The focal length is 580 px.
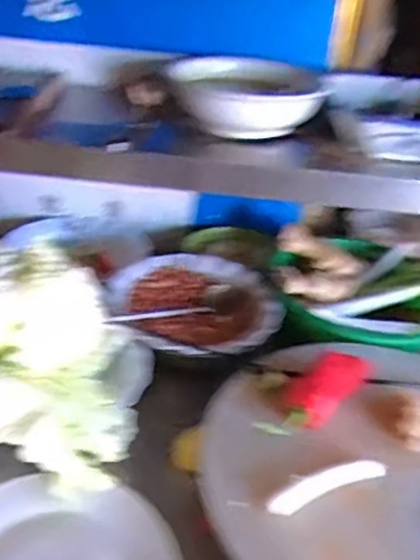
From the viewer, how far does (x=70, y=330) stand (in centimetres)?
64.4

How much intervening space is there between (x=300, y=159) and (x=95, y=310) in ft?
1.326

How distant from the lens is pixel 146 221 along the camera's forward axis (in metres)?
1.116

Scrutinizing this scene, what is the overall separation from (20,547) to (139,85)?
676 mm

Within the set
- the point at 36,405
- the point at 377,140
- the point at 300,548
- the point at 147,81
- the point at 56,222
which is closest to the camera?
the point at 300,548

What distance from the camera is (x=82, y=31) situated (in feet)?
3.867

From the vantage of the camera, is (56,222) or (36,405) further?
(56,222)

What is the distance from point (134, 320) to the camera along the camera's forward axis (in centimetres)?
78.8

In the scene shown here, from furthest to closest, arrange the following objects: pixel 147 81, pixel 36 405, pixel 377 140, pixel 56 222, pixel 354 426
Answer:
pixel 56 222 → pixel 147 81 → pixel 377 140 → pixel 354 426 → pixel 36 405

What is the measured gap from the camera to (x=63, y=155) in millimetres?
969

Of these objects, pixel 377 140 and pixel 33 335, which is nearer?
pixel 33 335

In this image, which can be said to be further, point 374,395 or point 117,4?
point 117,4

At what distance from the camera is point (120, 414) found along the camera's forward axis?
0.673 metres

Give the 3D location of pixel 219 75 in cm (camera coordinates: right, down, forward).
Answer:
(1.4, -31.8, 91.1)

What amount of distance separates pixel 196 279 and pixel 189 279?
12 millimetres

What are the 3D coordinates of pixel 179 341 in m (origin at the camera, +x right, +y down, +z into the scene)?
(-0.043, 0.087, 0.809)

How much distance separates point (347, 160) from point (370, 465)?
0.438 m

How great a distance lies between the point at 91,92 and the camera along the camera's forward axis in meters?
0.952

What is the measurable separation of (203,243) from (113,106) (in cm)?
29.1

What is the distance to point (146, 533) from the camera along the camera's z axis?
23.52 inches

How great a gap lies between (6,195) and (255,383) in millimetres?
671

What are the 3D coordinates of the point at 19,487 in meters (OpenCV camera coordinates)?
(-0.204, 0.223, 0.604)

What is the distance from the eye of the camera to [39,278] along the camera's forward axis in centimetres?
63.3
